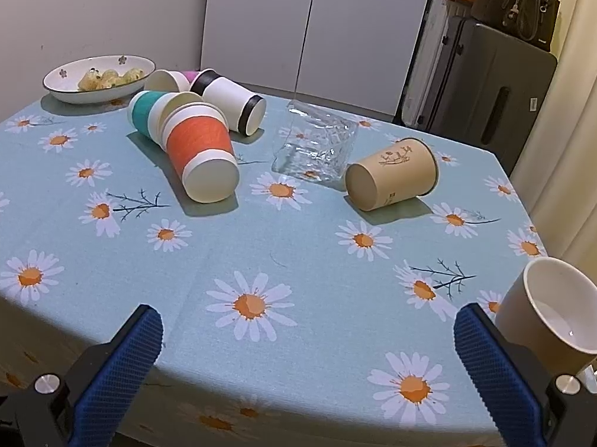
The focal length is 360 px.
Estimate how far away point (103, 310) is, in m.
0.226
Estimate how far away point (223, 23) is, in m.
1.535
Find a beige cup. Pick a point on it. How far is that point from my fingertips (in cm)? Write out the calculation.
Where the fingertips would meet: pixel (308, 309), depth ~ 12.9 cm
Beige cup: pixel (400, 172), depth ~ 36.1 cm
Ahead = object depth - fingertip depth = 36.1 - 12.9 = 23.2 cm
Right of the fingertips ~ 9.5 cm
Down from the fingertips ~ -7.4 cm
Distance = sqrt(ahead**2 + right**2 + down**2) = sqrt(23.2**2 + 9.5**2 + (-7.4)**2) = 26.1 cm
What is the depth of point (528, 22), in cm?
91.3
